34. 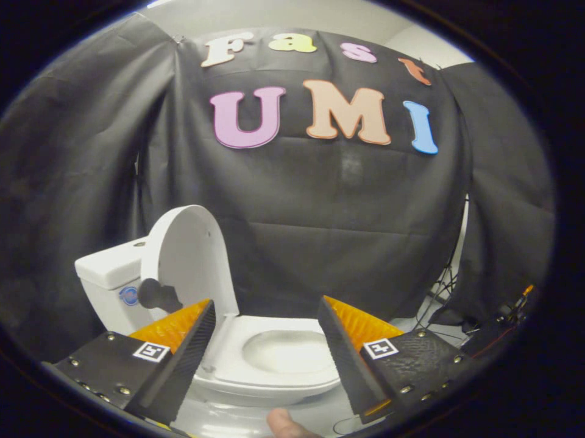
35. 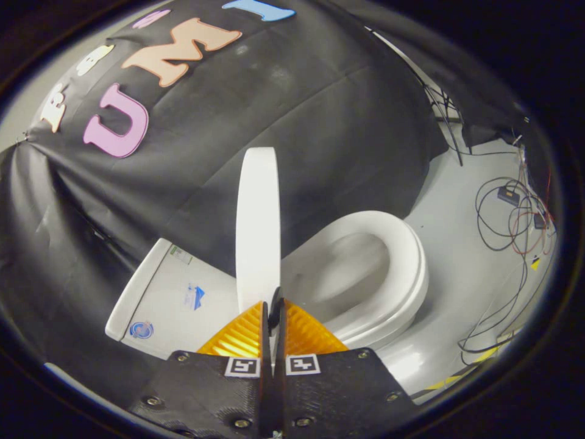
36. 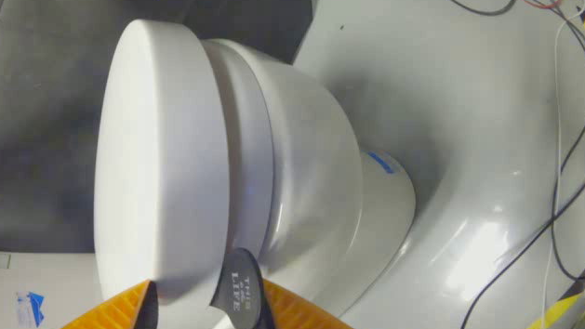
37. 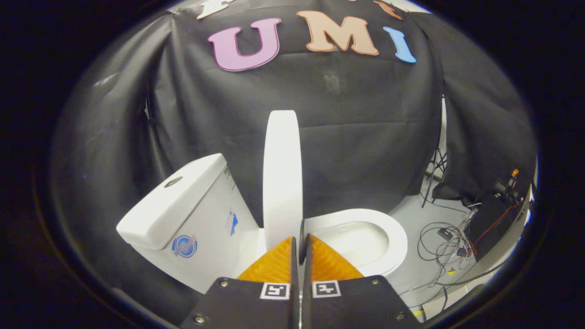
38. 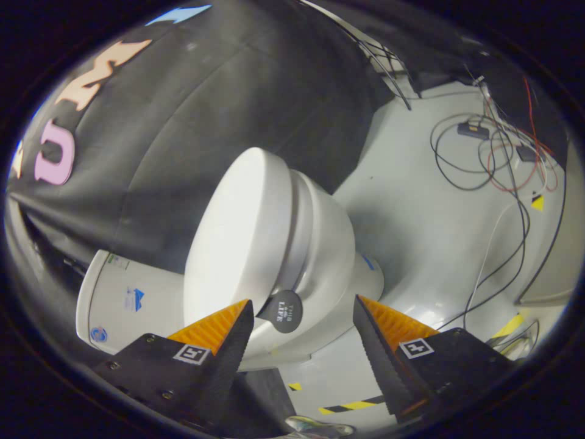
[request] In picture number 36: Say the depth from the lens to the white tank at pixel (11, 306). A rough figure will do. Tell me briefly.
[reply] 28 centimetres.
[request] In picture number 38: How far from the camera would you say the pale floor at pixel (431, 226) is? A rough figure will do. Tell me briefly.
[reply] 52 centimetres, roughly.
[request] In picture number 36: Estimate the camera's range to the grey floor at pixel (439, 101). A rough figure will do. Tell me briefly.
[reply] 54 centimetres from the camera.
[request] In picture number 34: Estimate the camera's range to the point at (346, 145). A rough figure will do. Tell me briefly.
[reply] The point at (346, 145) sits about 76 centimetres away.
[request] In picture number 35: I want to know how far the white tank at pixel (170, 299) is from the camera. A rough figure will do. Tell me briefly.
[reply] I'd estimate 36 centimetres.
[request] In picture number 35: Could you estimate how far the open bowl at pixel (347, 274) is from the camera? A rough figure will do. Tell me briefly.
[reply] 49 centimetres.
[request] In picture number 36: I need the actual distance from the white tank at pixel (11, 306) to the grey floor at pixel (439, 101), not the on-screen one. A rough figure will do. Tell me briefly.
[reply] approx 86 centimetres
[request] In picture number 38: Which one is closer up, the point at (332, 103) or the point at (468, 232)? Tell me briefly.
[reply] The point at (468, 232), it seems.
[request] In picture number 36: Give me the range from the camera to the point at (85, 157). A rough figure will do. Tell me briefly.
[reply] 61 centimetres from the camera.
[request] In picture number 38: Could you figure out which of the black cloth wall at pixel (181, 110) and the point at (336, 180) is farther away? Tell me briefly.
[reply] The point at (336, 180) is further.
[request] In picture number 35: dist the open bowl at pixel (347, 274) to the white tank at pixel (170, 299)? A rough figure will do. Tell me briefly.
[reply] roughly 44 centimetres
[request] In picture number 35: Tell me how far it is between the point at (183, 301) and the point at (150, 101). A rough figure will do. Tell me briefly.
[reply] Close to 78 centimetres.
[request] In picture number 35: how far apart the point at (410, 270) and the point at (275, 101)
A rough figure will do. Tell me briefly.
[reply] About 67 centimetres, straight-line.
